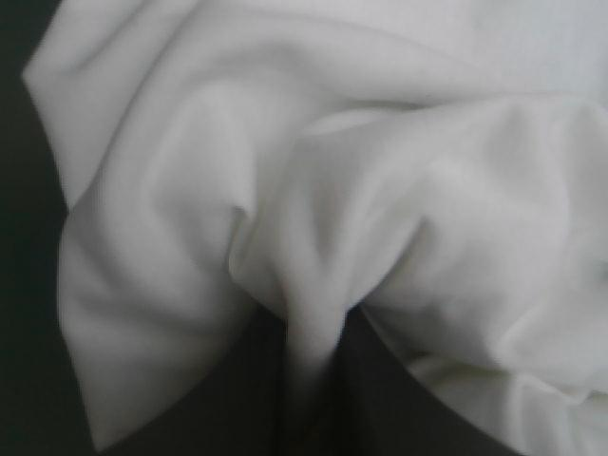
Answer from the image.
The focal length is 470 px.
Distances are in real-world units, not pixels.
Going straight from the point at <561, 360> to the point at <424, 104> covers 6.7cm.
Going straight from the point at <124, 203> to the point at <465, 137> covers 7.6cm.
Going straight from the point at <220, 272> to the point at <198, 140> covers 3.0cm.
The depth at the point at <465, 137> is 10.6cm.
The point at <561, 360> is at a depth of 10.9cm.
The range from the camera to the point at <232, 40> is 10.0cm.
